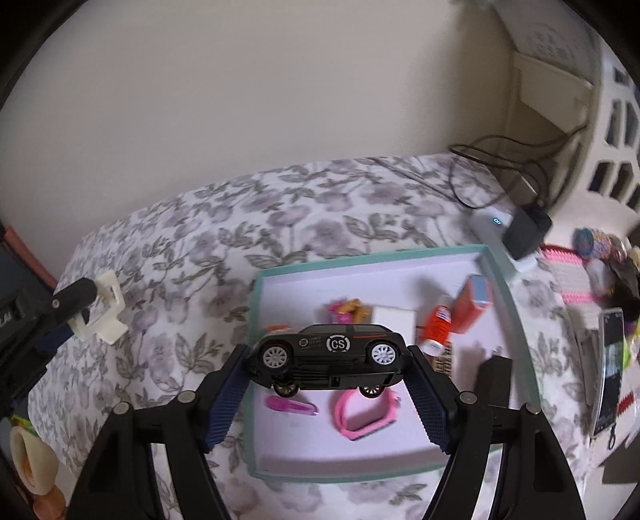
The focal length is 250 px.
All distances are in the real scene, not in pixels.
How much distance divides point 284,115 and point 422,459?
0.567 meters

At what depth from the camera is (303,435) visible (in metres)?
0.210

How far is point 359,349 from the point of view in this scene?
99 mm

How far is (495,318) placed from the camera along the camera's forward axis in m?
0.239

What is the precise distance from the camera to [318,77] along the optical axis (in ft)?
1.100

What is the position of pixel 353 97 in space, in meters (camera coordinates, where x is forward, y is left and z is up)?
(0.368, -0.055, 0.349)

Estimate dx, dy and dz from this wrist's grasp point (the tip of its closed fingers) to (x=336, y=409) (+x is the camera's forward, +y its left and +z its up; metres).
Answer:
(0.079, -0.010, -0.082)

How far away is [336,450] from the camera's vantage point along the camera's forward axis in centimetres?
19.7

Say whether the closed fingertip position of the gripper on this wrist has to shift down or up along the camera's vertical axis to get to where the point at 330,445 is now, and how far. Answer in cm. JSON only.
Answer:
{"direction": "down", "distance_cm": 12.2}

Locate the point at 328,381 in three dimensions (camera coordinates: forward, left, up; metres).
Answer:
(0.102, -0.002, -0.043)

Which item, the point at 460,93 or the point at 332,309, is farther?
the point at 460,93

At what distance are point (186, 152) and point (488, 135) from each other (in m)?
0.694

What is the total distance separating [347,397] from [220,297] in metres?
0.213

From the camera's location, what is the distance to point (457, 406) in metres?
0.067

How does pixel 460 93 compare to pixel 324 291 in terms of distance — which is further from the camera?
pixel 460 93

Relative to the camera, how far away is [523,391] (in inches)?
7.16

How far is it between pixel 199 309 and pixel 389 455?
29.8cm

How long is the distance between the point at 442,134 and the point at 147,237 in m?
0.688

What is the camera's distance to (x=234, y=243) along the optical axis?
36.9 centimetres

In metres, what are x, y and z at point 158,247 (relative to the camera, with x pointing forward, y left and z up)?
(0.410, 0.333, 0.069)

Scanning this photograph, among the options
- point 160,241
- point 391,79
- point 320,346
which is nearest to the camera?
point 320,346

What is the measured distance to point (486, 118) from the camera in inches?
14.41

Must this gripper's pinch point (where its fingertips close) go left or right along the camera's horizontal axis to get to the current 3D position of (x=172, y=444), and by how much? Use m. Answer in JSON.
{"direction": "left", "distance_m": 0.045}

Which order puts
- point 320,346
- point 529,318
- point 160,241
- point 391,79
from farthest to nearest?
point 160,241 > point 391,79 > point 529,318 > point 320,346

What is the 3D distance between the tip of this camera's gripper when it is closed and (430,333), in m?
0.128

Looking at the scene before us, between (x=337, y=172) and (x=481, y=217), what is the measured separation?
269 mm

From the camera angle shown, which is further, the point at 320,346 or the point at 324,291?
the point at 324,291
